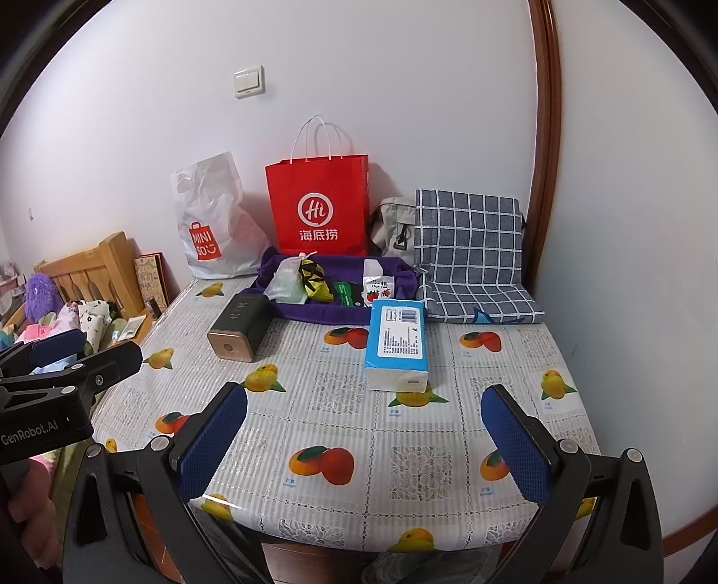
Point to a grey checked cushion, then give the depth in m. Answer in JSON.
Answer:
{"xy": [469, 252], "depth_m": 0.591}

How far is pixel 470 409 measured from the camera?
1.203ft

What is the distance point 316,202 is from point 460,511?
644 mm

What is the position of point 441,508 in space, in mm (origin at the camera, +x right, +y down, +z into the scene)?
(90, 239, 254)

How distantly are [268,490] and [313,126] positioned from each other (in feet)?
2.528

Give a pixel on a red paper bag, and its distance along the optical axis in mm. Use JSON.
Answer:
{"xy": [320, 207], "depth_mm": 614}

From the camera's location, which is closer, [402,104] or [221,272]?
[402,104]

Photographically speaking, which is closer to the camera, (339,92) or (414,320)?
(414,320)

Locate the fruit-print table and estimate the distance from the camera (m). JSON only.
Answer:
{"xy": [404, 467], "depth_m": 0.303}

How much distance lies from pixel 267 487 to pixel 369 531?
0.136 metres

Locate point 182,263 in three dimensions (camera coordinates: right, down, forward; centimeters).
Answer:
(-67.5, -15.9, 85.9)

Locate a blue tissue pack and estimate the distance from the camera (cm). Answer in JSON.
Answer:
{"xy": [397, 346], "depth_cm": 40.0}

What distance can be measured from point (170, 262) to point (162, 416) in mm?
744

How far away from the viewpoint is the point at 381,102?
561 millimetres

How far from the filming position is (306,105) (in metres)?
0.569

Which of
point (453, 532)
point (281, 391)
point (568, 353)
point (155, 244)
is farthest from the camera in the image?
point (155, 244)

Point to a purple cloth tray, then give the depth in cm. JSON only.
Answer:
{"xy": [322, 310], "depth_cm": 51.6}

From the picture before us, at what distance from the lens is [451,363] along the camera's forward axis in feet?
1.453

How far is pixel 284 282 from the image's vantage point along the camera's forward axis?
1.883ft

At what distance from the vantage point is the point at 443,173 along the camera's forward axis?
66.1cm

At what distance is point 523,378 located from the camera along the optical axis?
406 mm

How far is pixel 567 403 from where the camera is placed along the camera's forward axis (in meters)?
0.346

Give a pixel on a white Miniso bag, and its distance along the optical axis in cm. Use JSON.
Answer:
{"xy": [210, 225], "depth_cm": 55.6}
